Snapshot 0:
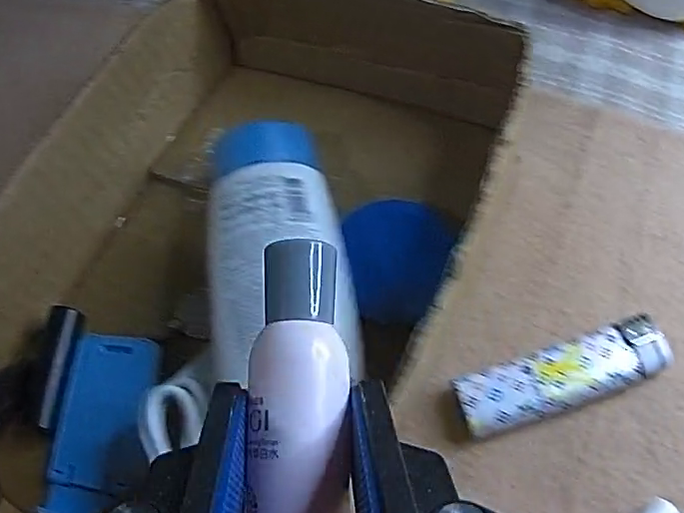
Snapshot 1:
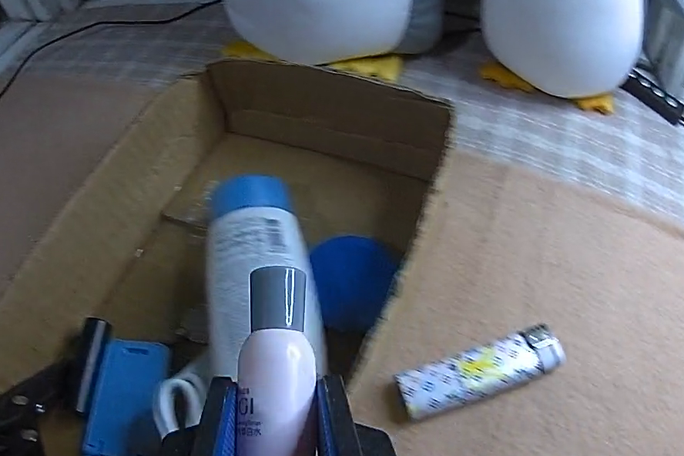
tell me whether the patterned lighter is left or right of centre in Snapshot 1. Right
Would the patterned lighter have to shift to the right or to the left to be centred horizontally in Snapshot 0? Left
